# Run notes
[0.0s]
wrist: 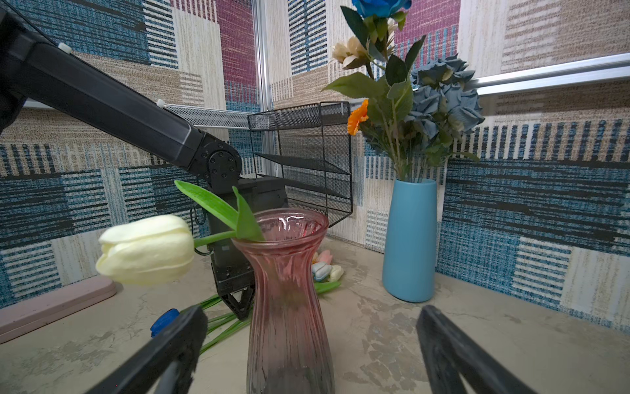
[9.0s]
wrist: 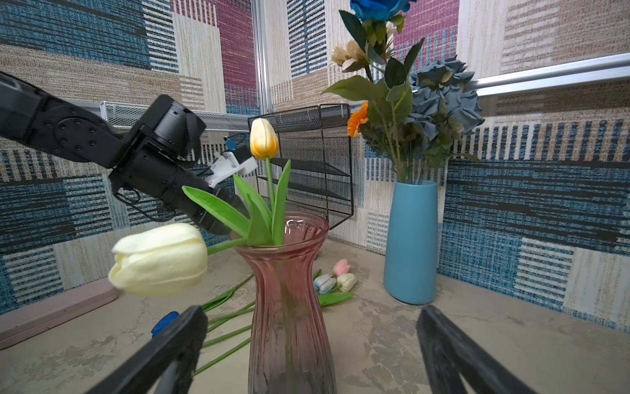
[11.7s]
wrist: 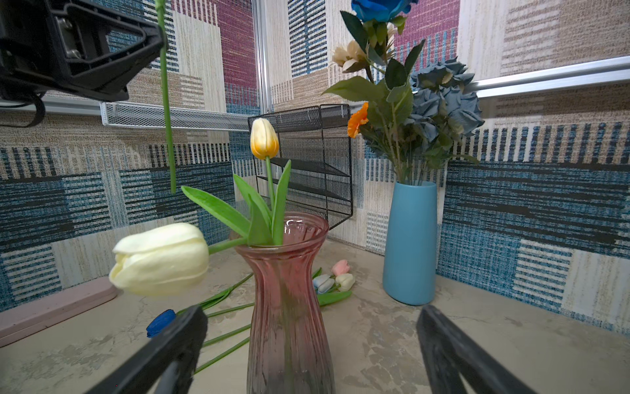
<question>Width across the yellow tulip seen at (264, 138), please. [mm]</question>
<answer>Roughly 32 mm.</answer>
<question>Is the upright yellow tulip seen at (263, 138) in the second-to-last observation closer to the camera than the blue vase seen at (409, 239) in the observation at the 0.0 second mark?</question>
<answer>Yes.</answer>
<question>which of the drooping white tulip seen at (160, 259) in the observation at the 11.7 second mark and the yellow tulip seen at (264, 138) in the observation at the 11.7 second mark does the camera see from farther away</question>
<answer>The yellow tulip.</answer>
